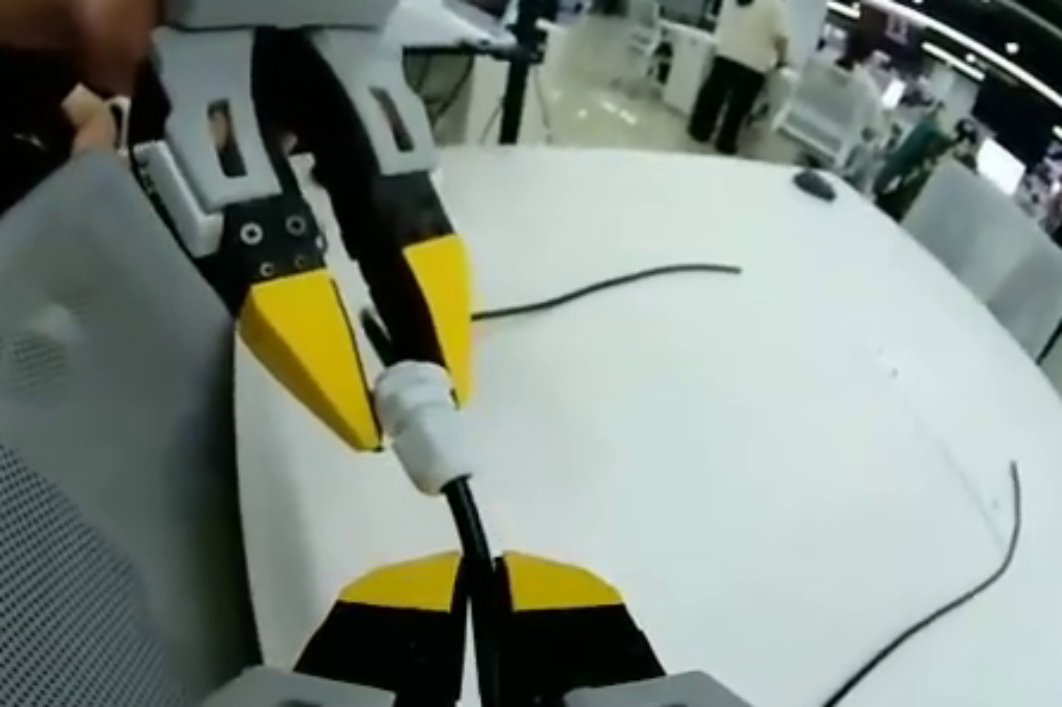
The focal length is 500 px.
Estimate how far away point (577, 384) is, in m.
0.35
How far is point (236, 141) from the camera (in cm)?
12.0
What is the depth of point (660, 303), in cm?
43.7
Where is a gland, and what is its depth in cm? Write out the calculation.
Position in the image: (415, 427)
Endpoints: (384, 440), (461, 415)
Size in the image = √((461 - 384)² + (440 - 415)²) = 81 px
Real size ≈ 2.1 cm
Distance = focal length · real size / size in the image = 500 · 2.1 / 81 = 13.0 cm
